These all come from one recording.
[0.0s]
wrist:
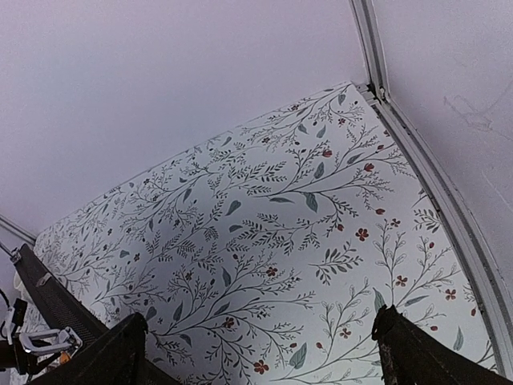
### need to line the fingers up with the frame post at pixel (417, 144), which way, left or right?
Confirmed: right.

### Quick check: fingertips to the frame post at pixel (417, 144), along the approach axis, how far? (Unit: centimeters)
The frame post at pixel (417, 144) is 34.2 cm ahead.

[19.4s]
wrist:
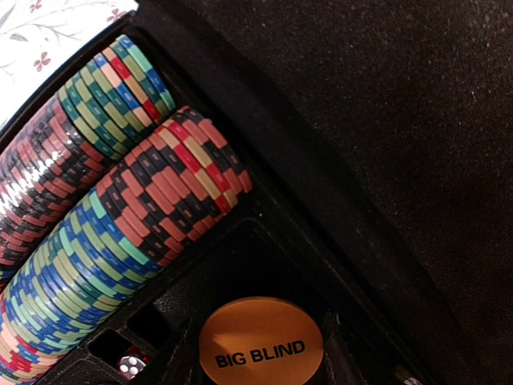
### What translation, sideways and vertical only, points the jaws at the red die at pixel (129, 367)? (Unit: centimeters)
About 5.6 cm left and 2.0 cm down.

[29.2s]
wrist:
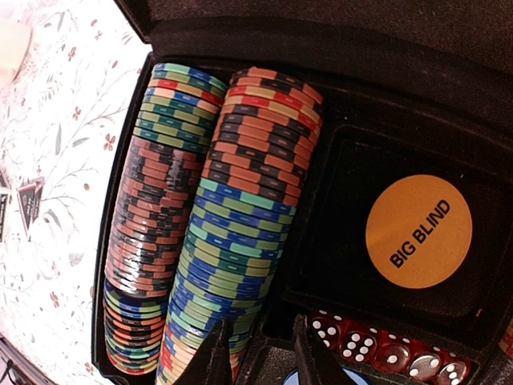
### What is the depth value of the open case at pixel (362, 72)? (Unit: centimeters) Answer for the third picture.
Looks like 8.2 cm.

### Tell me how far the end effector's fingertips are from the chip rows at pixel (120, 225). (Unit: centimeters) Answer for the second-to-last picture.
Looks like 6.3 cm.

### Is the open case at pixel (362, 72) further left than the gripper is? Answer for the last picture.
no

